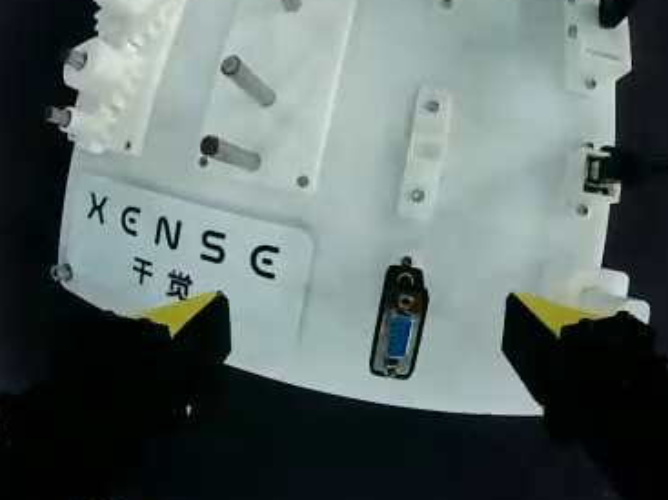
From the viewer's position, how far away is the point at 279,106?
0.540 ft

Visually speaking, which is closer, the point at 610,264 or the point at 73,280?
the point at 610,264

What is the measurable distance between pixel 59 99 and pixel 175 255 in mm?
154

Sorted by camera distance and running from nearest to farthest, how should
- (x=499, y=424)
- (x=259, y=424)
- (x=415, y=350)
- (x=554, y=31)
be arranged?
(x=415, y=350), (x=554, y=31), (x=499, y=424), (x=259, y=424)

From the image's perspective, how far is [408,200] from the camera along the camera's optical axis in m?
0.163

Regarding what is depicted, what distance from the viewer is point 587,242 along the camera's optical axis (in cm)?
15.3

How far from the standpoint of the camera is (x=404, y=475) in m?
0.184

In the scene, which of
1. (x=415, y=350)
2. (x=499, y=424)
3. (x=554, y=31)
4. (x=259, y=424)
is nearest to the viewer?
(x=415, y=350)

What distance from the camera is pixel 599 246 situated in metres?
0.152

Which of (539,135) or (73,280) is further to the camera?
(73,280)

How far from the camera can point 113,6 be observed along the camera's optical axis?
0.152 metres

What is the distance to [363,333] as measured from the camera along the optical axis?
0.174 metres

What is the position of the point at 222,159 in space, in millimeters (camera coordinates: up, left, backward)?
(32, 42, -137)

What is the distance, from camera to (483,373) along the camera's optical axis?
0.548 feet

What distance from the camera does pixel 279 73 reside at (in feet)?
0.536

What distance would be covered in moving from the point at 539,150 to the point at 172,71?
191 millimetres

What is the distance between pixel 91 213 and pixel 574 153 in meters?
0.254

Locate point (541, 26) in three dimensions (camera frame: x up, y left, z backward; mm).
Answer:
(107, -101, -145)

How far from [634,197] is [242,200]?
0.644ft

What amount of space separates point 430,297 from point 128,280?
0.155 m

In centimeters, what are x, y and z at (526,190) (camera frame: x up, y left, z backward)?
(2.4, -8.6, -15.6)

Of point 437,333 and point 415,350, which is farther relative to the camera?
point 437,333

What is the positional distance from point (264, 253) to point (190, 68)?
0.104 m
